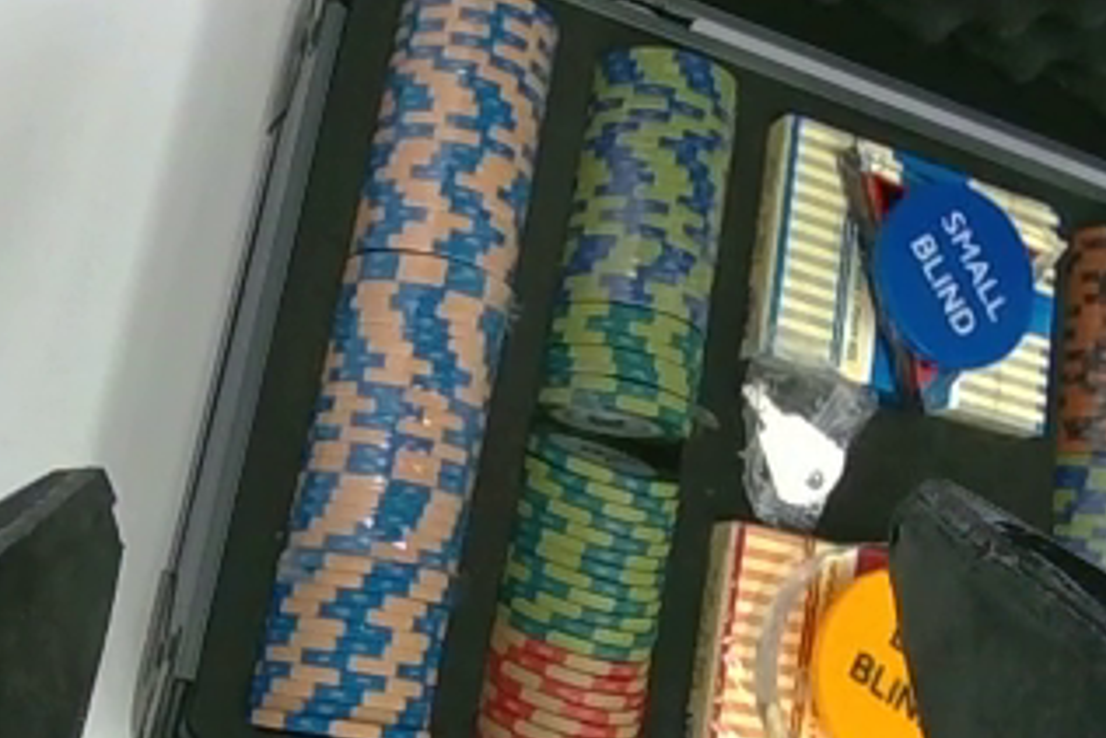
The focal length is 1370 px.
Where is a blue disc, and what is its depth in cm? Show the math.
Location: (953, 278)
Opposite edges: (953, 183), (953, 369)
Apparent span = 369 − 183 = 186 px
Actual span ≈ 4.8 cm
Depth = focal length × actual span / apparent span = 1370 × 4.8 / 186 = 35.4 cm
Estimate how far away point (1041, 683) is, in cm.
10.7
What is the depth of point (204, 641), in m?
0.286
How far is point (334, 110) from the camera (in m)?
0.316
